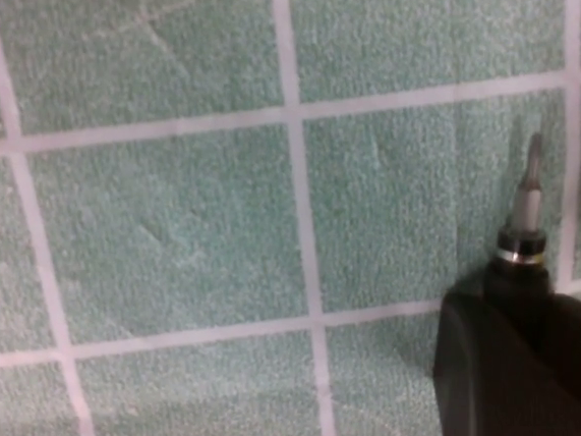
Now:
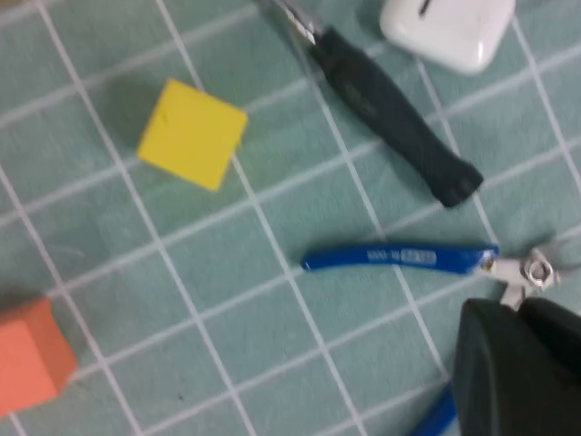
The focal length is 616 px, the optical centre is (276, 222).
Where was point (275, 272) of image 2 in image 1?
out of view
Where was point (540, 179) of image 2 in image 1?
out of view
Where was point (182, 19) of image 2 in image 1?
out of view
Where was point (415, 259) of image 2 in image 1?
out of view
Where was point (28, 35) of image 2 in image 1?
out of view
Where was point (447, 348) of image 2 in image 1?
out of view
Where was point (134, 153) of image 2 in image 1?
out of view
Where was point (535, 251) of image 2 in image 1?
out of view
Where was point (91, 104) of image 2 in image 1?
[572, 127]
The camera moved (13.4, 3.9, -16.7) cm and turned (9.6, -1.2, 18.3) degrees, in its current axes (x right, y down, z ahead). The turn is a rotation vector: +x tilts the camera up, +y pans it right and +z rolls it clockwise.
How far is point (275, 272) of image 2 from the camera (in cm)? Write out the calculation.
Same point in image 1: out of view, so can't triangulate
Depth ≈ 29.0 cm
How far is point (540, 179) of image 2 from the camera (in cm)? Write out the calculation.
Same point in image 1: out of view, so can't triangulate
Depth ≈ 29.3 cm
